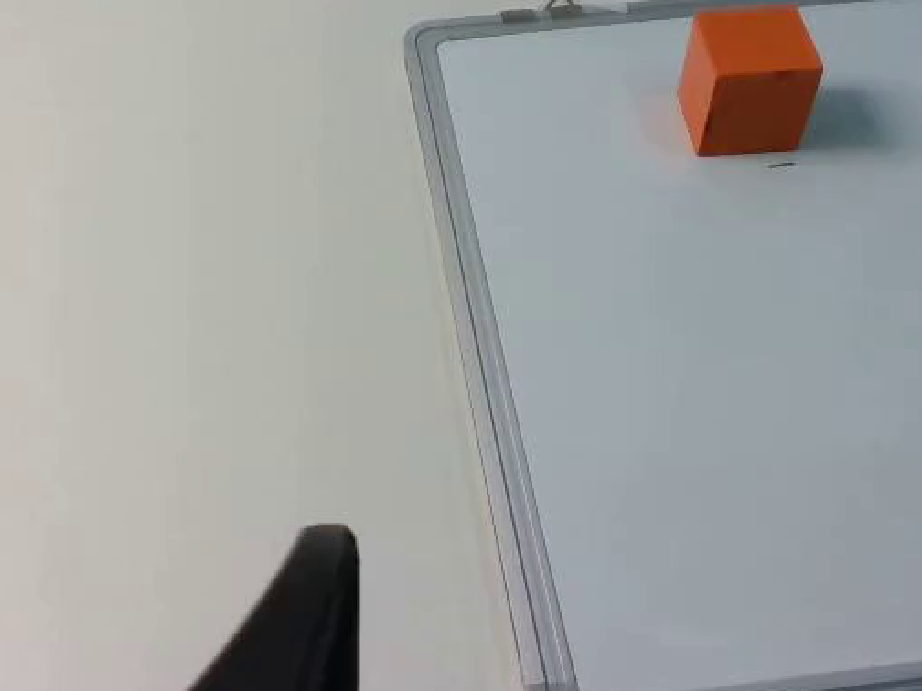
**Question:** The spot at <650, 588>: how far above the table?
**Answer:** It's 0.0 in up.

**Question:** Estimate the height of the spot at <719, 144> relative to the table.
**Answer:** Its height is 0.6 in.

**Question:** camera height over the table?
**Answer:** The camera is at 14.8 in.

